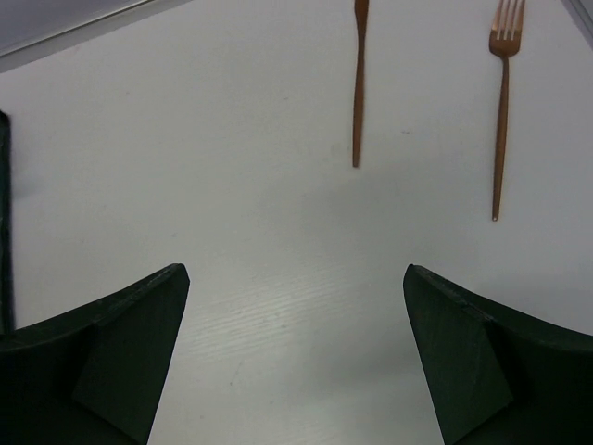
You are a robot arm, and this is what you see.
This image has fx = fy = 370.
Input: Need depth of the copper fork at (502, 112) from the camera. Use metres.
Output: 0.315 m
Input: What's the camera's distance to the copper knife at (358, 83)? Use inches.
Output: 13.6 in
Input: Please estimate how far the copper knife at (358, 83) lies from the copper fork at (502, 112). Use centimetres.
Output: 13.0 cm
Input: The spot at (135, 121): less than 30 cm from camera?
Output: No
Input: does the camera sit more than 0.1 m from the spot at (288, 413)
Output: Yes
